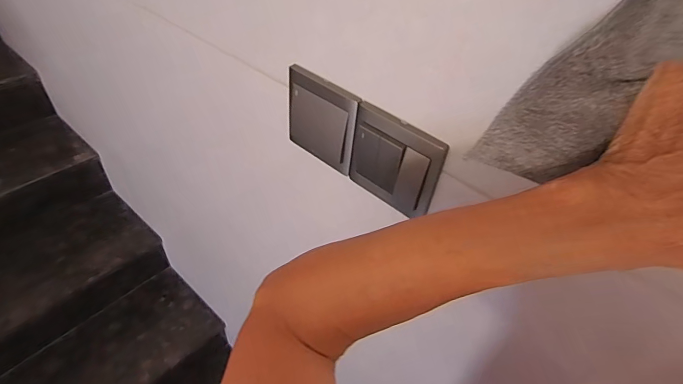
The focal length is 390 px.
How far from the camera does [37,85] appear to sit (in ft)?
4.03

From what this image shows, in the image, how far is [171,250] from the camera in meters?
1.18

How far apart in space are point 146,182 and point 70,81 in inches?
14.31

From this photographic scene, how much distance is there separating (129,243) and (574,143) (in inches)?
44.46

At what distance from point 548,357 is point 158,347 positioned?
0.99 m

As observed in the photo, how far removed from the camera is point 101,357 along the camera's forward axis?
1058mm

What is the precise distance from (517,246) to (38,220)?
1.27 m

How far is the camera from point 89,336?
1.06 meters

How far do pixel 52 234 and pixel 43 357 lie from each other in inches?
12.48

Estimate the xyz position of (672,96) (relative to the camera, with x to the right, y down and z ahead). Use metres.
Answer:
(0.149, -0.043, 0.175)

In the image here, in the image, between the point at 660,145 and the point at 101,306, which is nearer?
the point at 660,145

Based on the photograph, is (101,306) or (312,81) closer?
(312,81)

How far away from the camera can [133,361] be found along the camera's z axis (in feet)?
3.50

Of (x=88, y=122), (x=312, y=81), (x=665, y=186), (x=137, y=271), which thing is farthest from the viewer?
(x=88, y=122)

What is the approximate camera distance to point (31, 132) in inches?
46.13

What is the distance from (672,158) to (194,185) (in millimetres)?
1253

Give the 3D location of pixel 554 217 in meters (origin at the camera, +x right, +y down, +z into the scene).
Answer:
(0.105, 0.012, 0.191)

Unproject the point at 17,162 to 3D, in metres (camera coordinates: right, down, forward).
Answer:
(-0.927, -0.085, 1.115)

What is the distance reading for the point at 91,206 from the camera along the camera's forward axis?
1.16 meters

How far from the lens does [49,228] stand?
1077mm

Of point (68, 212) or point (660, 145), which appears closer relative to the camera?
point (660, 145)

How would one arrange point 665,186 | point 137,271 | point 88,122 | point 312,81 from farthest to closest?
point 88,122 → point 137,271 → point 312,81 → point 665,186

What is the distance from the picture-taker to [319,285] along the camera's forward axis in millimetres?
224
